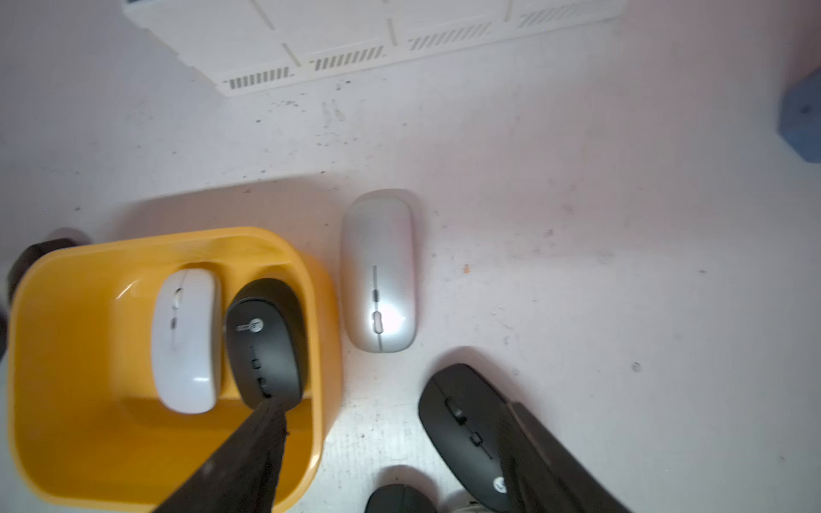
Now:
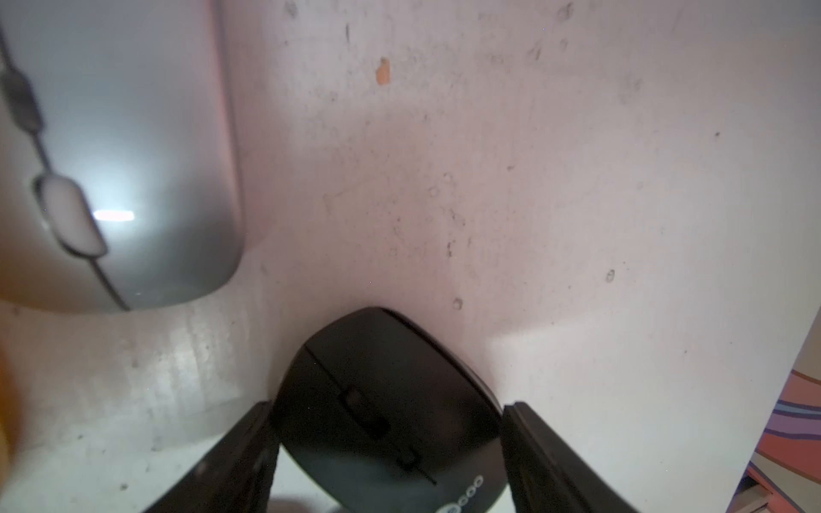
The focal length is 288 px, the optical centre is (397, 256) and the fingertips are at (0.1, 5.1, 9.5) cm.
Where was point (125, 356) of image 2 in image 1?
[373, 374]
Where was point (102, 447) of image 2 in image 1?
[359, 413]
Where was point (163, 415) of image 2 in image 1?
[380, 403]
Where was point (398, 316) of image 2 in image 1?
[470, 367]
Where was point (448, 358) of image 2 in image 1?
[490, 386]
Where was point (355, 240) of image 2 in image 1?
[457, 333]
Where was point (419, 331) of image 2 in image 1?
[478, 374]
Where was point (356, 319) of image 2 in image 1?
[453, 368]
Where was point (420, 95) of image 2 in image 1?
[482, 274]
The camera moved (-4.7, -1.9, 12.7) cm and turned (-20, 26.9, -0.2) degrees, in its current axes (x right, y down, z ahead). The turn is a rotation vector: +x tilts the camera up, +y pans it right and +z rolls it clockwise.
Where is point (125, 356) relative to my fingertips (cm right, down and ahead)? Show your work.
Same point in image 1: (373, 374)
Lens distortion: small
Corrected for the turn = (373, 374) rotated by (20, -26.9, 0.2) degrees = (227, 275)
Shift in x = 227 − 125 = 102 px
Pixels from centre = 227 − 397 = -170 px
Depth = (focal length × move right − pixels from centre × move ahead) / shift = (288 × (-4.7) − (-170) × 12.7) / 102 = (-1353.6 − (-2159)) / 102 = 805.4 / 102 = 7.9 cm
Right of the camera ≈ -7.5 cm
Down from the camera ≈ 2.6 cm
Offset = (right, down, depth) − fingertips = (-7.5, 2.6, 7.9) − (0.1, 5.1, 9.5) = (-7.6, -2.5, -1.6) cm
Is that point where the fingertips would close? no
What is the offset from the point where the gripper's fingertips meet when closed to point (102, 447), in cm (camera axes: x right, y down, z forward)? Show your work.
Same point in image 1: (359, 413)
Lens distortion: small
Corrected for the turn = (359, 413) rotated by (20, -26.9, 0.2) degrees = (214, 314)
Shift in y = 314 − 447 = -133 px
Pixels from centre = 314 − 256 = 58 px
Depth = (focal length × move down − pixels from centre × move ahead) / shift = (288 × (-1.9) − 58 × 12.7) / (-133) = (-547.2 − 736.6) / (-133) = -1283.8 / (-133) = 9.7 cm
Right of the camera ≈ -10.0 cm
Down from the camera ≈ 6.0 cm
Offset = (right, down, depth) − fingertips = (-10.0, 6.0, 9.7) − (0.1, 5.1, 9.5) = (-10.1, 0.9, 0.2) cm
Is that point where the fingertips would close? no
